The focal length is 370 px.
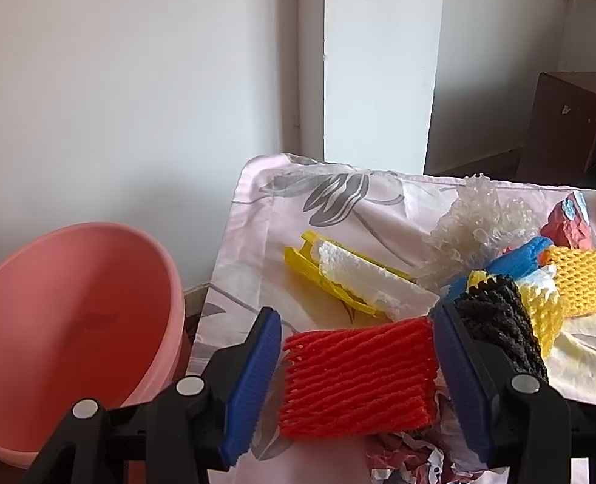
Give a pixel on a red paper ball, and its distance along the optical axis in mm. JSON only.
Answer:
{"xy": [569, 225], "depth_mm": 268}

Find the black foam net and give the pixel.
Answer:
(502, 325)

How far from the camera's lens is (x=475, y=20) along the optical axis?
0.922m

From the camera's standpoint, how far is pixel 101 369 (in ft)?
1.238

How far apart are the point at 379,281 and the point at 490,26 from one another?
1165mm

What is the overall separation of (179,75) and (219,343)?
0.519 metres

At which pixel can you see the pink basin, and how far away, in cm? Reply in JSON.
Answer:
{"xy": [65, 343], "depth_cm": 34.2}

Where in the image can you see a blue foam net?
[521, 255]

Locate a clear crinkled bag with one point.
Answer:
(475,222)

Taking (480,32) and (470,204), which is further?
(480,32)

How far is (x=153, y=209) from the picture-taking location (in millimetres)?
712

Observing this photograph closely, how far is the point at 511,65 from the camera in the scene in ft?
3.617

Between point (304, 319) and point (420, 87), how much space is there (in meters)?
0.622

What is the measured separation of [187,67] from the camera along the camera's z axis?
1.927 ft

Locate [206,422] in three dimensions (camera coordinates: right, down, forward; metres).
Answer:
(-0.022, 0.040, 0.076)

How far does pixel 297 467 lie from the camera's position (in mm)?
181

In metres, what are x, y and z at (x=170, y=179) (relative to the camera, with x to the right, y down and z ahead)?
(-0.251, -0.118, 0.695)

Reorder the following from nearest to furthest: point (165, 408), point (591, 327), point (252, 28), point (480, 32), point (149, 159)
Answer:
point (165, 408), point (591, 327), point (252, 28), point (149, 159), point (480, 32)

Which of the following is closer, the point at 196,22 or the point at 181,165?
the point at 196,22

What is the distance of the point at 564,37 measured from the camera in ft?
3.682

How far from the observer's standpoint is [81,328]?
35.4cm

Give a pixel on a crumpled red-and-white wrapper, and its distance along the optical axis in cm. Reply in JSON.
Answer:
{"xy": [411, 470], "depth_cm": 14.8}

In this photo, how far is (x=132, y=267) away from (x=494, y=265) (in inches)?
11.50
